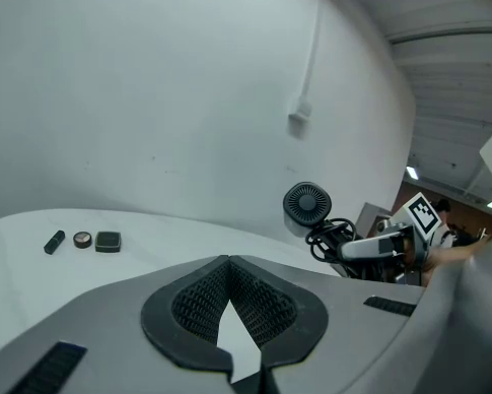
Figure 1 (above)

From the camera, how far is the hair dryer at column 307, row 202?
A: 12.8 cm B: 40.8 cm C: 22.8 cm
C
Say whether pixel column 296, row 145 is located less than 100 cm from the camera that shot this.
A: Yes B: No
A
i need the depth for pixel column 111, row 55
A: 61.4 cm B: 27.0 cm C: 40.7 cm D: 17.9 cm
B
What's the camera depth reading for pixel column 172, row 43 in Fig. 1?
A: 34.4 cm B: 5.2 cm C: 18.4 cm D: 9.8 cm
A
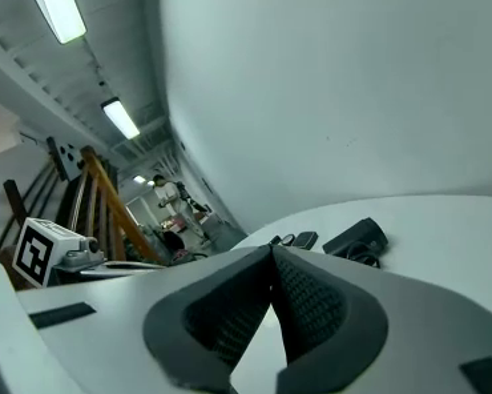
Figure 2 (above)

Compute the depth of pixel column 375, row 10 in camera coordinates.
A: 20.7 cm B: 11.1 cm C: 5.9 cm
A
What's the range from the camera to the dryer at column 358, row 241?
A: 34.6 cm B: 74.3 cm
A
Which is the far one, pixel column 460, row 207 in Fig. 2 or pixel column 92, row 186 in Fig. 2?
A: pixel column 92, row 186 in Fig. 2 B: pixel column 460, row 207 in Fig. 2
A
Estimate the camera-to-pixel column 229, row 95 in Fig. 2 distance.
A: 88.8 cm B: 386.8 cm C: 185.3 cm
A
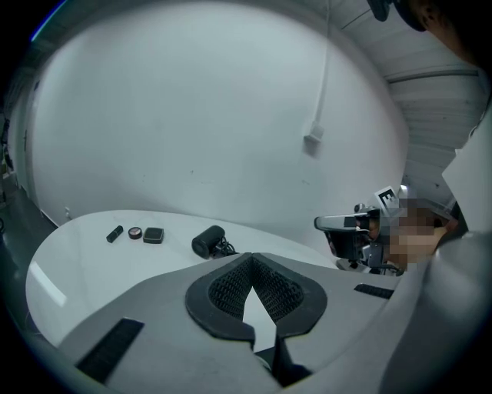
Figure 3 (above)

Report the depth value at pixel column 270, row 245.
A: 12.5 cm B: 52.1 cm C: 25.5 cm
B
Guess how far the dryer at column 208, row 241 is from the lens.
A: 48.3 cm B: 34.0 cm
B
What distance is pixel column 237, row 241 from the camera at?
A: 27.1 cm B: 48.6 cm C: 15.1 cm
B
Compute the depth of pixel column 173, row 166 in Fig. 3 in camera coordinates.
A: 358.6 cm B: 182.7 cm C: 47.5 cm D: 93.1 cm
C
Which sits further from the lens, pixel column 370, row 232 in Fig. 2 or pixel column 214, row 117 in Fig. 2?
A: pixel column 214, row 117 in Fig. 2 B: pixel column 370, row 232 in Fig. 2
A
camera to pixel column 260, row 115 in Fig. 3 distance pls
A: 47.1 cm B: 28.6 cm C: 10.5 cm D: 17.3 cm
A
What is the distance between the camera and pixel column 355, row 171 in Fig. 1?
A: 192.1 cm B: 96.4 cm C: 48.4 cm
B
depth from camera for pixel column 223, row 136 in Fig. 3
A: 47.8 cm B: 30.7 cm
A
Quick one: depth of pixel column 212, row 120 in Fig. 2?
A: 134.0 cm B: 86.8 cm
A
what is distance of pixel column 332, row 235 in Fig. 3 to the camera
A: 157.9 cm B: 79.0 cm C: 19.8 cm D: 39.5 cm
C
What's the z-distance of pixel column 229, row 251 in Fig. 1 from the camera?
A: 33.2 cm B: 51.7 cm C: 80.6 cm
B
